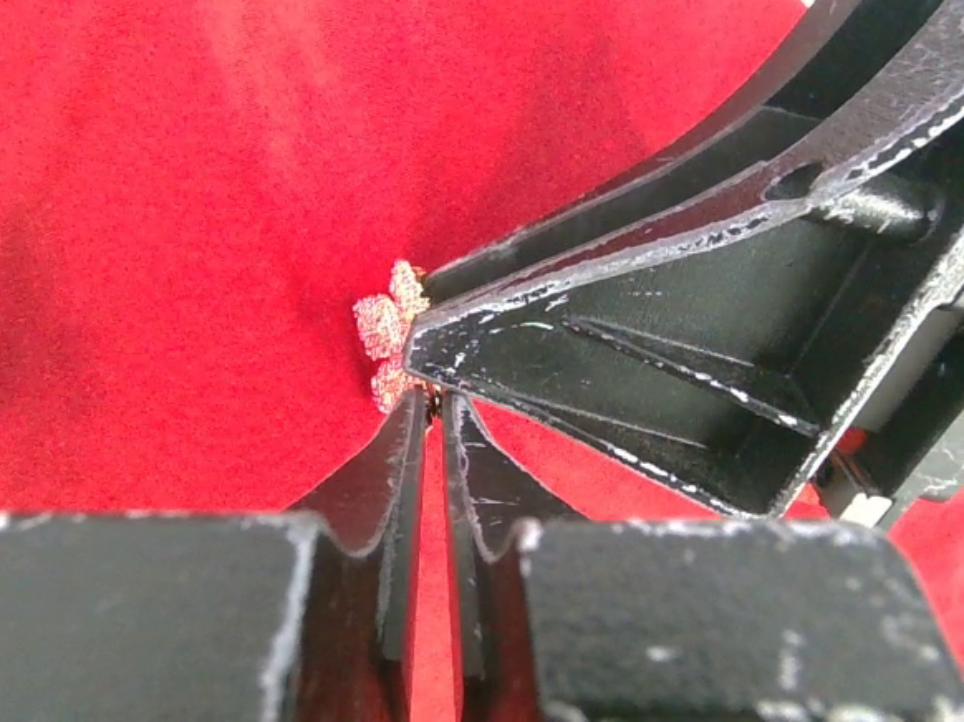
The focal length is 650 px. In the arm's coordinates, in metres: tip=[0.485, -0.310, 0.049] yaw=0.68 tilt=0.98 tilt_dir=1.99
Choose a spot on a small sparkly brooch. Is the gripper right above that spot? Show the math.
Small sparkly brooch: pixel (386, 330)
Going straight down, the gripper lands at: (393, 399)
Gap right in the image ≈ -0.006 m
Gap up in the image ≈ 0.018 m
Image right, in the arm's axes = (cos(yaw), sin(yaw)) = (cos(0.68), sin(0.68)) = (0.778, 0.629)
Image up, in the arm's axes = (-sin(yaw), cos(yaw)) = (-0.629, 0.778)
Move = gap right × image right + gap up × image up = -0.006 × (0.778, 0.629) + 0.018 × (-0.629, 0.778) = (-0.016, 0.010) m
New position = tip + move = (0.485, -0.310) + (-0.016, 0.010) = (0.469, -0.300) m
Length of the move = √((-0.016)² + 0.010²) = 0.019 m
Lined up (within 0.02 m)? 0.019 < 0.02, so yes
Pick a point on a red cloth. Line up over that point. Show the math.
Red cloth: pixel (153, 176)
Going straight down, the gripper lands at: (393, 399)
Gap right in the image ≈ -0.061 m
Gap up in the image ≈ 0.056 m
Image right, in the arm's axes = (cos(yaw), sin(yaw)) = (cos(0.68), sin(0.68)) = (0.778, 0.629)
Image up, in the arm's axes = (-sin(yaw), cos(yaw)) = (-0.629, 0.778)
Move = gap right × image right + gap up × image up = -0.061 × (0.778, 0.629) + 0.056 × (-0.629, 0.778) = (-0.083, 0.005) m
New position = tip + move = (0.485, -0.310) + (-0.083, 0.005) = (0.402, -0.305) m
Length of the move = √((-0.083)² + 0.005²) = 0.083 m
Lined up already (within 0.02 m)? 0.083 ≥ 0.02, so no
